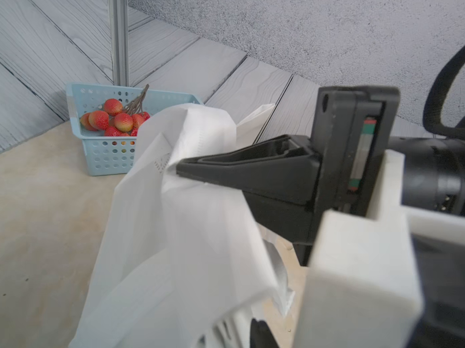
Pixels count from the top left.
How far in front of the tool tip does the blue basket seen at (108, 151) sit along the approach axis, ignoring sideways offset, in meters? Roughly 0.324 m
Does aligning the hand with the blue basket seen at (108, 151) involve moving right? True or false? False
